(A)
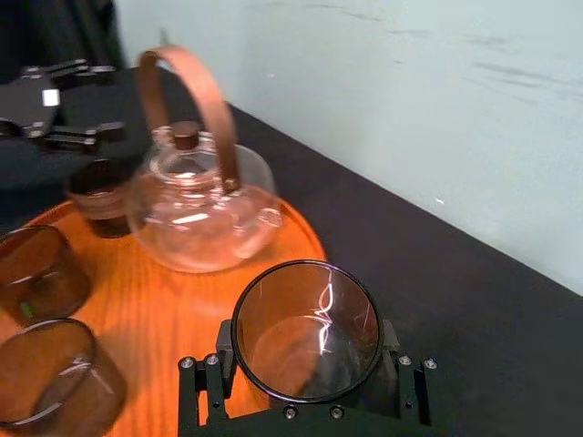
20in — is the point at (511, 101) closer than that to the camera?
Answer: Yes.
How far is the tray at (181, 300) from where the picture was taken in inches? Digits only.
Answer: 12.5
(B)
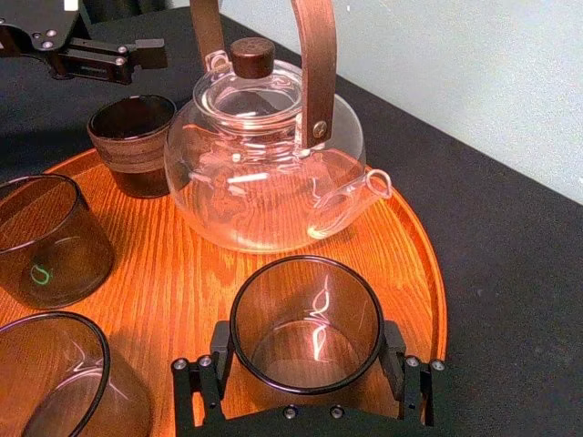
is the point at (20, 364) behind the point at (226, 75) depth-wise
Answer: No.
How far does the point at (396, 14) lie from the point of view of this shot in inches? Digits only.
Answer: 14.1
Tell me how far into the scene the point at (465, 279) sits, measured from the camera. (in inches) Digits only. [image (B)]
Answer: 9.4
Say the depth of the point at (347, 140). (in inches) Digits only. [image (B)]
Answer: 8.9
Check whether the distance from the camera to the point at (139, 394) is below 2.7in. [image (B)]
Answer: No.
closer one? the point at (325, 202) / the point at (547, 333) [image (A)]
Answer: point at (547, 333)
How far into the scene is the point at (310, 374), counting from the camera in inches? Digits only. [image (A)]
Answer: 7.4
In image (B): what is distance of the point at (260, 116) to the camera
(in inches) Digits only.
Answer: 8.2
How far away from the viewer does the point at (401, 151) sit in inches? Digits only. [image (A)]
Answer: 15.9
